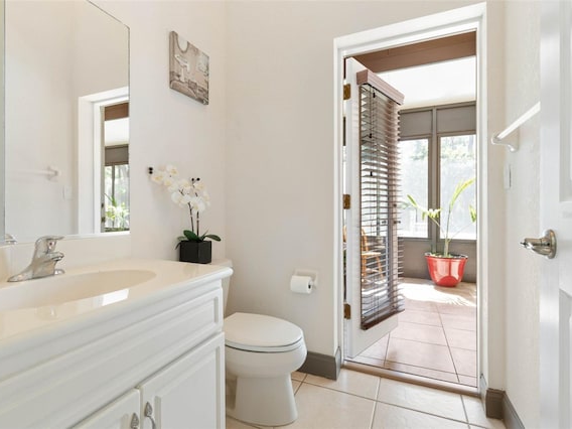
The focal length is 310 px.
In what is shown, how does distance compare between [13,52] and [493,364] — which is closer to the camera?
[13,52]

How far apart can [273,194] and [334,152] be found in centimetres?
47

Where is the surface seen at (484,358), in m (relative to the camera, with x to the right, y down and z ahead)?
(1.04, 0.75, 1.64)

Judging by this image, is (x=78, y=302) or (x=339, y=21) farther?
(x=339, y=21)

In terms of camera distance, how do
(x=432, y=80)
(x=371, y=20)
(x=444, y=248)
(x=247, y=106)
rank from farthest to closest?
(x=444, y=248) > (x=432, y=80) > (x=247, y=106) > (x=371, y=20)

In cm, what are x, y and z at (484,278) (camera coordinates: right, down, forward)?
(102, 33, 161)

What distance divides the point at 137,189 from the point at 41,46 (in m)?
0.65

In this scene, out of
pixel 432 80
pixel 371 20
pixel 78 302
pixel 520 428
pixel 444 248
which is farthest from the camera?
pixel 444 248

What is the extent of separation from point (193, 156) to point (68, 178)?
74cm

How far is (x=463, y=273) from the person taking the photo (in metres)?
4.27

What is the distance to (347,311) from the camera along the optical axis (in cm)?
203

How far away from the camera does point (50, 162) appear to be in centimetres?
113

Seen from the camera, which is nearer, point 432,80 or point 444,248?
point 432,80

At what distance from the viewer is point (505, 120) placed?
150cm

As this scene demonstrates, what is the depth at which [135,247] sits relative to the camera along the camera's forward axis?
147cm

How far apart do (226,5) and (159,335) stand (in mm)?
2245

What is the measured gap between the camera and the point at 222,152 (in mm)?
2117

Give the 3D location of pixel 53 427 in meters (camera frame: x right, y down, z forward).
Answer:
(-0.46, 0.42, 0.59)

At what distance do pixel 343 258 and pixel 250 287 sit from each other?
663 millimetres

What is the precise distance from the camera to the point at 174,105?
5.57 ft

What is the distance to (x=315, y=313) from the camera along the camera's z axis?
6.26 feet

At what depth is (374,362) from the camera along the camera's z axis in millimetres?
2084

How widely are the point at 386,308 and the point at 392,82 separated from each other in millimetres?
2633
